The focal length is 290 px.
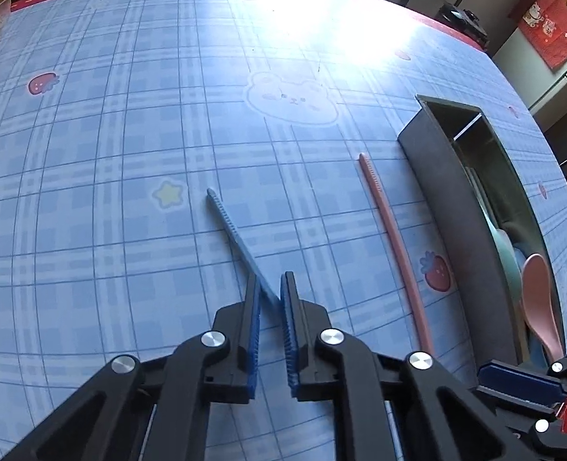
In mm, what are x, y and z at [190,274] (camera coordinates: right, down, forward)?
(-42, 20, 125)

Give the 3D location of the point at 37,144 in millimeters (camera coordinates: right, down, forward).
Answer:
(-148, -49, 119)

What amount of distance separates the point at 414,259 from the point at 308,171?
0.084 metres

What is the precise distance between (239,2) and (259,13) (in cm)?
3.1

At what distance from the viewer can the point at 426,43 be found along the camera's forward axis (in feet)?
1.028

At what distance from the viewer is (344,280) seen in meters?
0.145

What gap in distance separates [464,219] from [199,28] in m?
0.246

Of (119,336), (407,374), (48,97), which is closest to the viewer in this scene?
(407,374)

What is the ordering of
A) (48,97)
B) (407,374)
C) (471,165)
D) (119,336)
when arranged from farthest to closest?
1. (471,165)
2. (48,97)
3. (119,336)
4. (407,374)

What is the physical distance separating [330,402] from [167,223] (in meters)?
0.118

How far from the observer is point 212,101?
164 mm

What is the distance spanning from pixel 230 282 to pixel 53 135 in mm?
139

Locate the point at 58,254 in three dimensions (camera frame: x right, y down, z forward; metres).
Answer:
(-0.108, 0.014, 0.107)

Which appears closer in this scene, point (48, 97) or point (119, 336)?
point (119, 336)

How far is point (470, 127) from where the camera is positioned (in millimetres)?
206

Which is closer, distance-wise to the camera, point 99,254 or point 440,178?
point 99,254

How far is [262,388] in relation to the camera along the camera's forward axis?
116 millimetres

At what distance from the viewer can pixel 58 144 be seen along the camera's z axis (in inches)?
4.88

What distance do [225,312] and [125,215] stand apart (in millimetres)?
74

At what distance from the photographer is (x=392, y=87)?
0.743 feet

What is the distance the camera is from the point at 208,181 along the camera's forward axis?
144 millimetres

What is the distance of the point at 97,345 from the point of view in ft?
0.329
